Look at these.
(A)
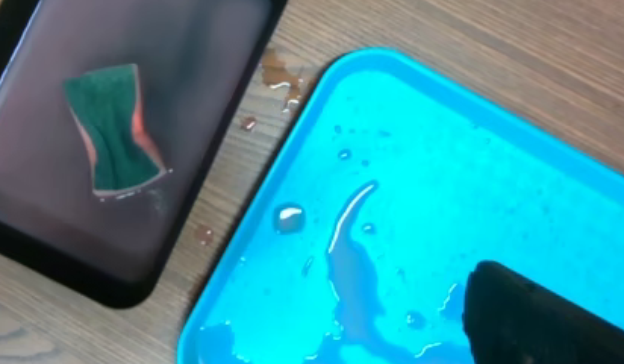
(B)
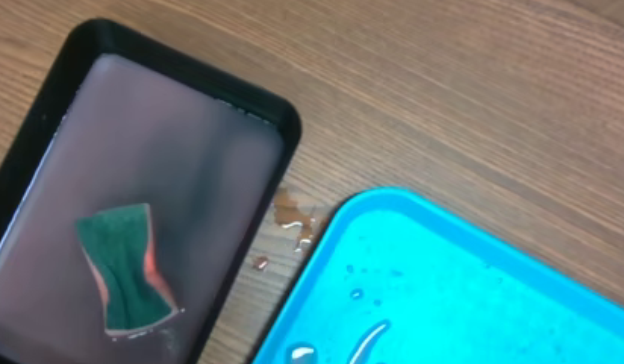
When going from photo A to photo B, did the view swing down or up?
up
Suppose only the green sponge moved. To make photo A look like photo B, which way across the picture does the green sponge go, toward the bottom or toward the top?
toward the bottom
